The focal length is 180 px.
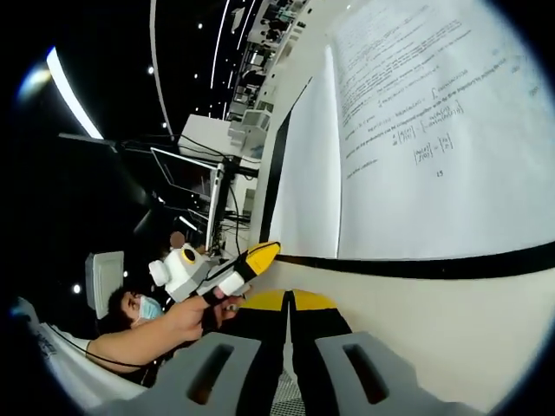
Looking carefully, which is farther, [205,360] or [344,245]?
[344,245]

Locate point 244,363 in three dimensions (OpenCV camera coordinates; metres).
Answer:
(-0.013, 0.048, 0.042)

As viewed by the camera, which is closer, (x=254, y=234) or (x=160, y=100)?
(x=254, y=234)

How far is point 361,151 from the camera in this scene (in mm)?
110

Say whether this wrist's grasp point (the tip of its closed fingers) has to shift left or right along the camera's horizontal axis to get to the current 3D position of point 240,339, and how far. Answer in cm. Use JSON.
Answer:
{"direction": "left", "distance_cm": 2.0}

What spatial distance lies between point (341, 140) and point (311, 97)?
0.505 ft

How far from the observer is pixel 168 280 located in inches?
8.33

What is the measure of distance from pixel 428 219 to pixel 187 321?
0.960 feet

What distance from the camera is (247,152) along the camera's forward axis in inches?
161.36

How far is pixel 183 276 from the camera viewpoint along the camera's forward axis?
21.2cm

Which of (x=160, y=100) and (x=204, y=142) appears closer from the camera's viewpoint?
(x=160, y=100)

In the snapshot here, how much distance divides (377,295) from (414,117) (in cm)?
9.9

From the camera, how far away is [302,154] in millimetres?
233

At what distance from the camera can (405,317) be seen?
0.211 ft

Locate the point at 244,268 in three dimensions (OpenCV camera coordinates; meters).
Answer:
(-0.051, 0.071, 0.222)

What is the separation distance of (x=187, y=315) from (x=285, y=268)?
0.530 ft

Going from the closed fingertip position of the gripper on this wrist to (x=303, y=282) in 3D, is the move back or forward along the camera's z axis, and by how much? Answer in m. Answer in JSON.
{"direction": "forward", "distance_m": 0.046}

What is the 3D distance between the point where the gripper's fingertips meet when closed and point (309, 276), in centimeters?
4.4

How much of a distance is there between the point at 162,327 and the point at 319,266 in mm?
264

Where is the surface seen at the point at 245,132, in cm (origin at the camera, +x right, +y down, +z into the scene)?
(-79.6, -162.8, 341.2)

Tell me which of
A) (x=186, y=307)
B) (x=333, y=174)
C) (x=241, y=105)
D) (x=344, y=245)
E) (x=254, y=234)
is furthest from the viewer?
(x=241, y=105)

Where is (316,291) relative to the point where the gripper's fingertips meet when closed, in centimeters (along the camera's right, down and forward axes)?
(2.4, 0.7, 2.1)

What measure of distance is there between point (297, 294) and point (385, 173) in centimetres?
8.8

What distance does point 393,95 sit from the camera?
0.081 meters

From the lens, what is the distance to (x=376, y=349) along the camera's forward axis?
0.145ft

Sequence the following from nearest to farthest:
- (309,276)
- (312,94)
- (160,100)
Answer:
(309,276) → (312,94) → (160,100)

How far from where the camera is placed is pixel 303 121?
10.06 inches
